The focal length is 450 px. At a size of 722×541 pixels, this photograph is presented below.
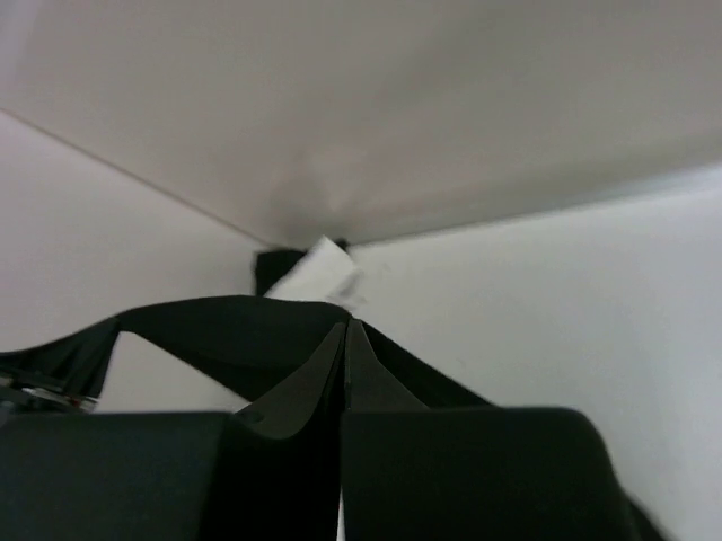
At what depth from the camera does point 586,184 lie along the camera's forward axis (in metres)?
0.54

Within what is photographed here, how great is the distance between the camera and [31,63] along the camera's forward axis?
1.763ft

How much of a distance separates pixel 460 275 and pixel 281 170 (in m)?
0.31

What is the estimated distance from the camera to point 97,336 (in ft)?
1.45

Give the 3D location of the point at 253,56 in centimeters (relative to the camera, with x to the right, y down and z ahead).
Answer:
(-11.1, -22.0, 44.4)

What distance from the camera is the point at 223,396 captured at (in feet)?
3.01

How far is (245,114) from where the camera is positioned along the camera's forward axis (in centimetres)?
54.3

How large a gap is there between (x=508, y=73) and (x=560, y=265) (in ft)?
0.85

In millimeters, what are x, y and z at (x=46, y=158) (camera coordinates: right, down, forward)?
(-507, -187, 703)

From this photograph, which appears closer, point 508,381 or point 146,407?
point 508,381

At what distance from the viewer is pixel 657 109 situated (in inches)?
15.99

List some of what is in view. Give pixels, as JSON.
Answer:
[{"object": "black cloth", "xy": [204, 327]}]

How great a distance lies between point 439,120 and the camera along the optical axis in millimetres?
480

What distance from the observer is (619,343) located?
1.569ft

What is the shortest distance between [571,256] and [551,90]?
0.727 feet

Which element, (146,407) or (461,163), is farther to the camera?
(146,407)

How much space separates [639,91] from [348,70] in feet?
0.88

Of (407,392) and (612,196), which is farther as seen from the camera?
(612,196)
